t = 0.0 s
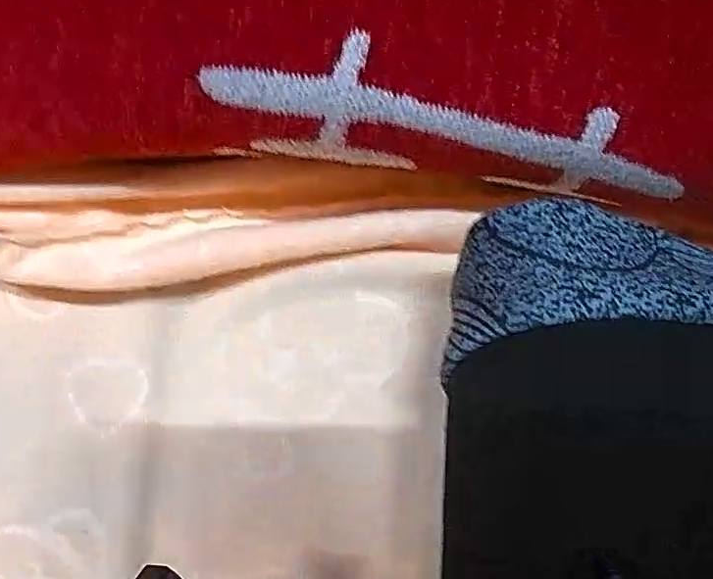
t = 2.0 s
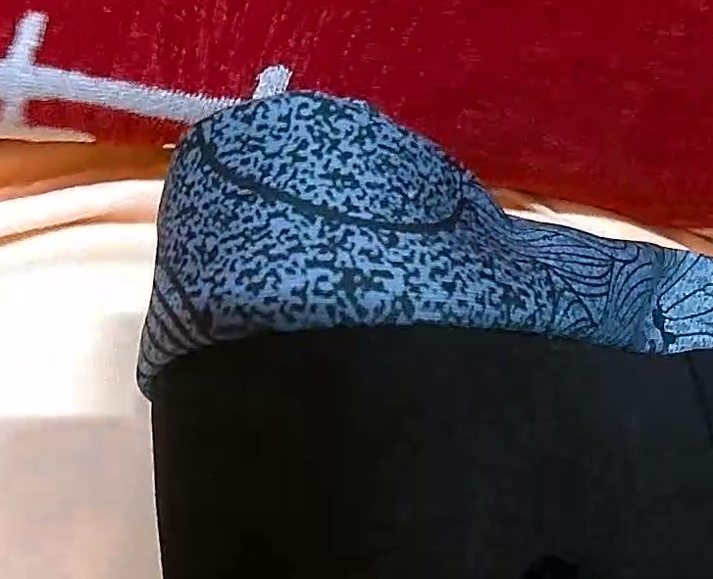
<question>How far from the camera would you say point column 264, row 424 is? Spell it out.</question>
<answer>nine centimetres</answer>
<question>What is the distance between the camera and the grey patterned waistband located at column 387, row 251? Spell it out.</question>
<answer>ten centimetres</answer>
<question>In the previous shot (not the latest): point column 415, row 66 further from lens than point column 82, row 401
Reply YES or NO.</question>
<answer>NO</answer>
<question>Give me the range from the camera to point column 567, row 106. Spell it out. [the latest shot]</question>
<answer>twenty centimetres</answer>
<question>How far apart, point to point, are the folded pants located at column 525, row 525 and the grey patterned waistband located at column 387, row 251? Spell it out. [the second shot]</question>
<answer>six centimetres</answer>
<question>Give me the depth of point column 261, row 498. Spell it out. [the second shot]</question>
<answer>nine centimetres</answer>
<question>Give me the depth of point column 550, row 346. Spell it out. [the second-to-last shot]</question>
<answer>fourteen centimetres</answer>
